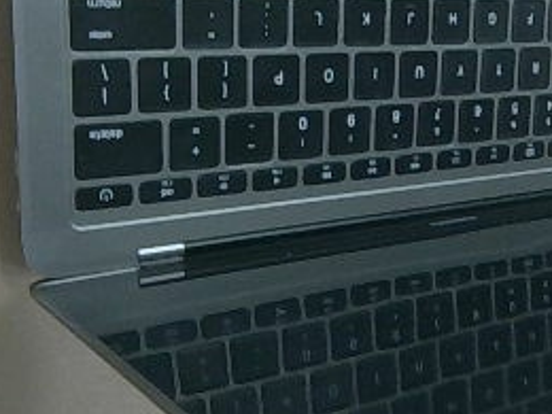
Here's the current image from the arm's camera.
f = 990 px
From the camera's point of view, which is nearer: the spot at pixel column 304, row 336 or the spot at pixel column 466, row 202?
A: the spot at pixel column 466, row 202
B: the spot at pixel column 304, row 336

B

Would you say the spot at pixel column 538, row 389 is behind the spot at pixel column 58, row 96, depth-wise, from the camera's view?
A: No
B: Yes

A

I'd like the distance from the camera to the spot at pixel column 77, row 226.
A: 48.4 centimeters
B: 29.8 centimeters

B

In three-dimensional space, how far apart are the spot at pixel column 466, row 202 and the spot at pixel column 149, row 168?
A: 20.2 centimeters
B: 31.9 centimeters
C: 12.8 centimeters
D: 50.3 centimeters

C

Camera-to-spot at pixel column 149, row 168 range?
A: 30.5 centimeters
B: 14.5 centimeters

A

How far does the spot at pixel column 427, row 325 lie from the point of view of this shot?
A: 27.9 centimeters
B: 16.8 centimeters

A

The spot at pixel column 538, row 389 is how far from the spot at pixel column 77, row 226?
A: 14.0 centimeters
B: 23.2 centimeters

A

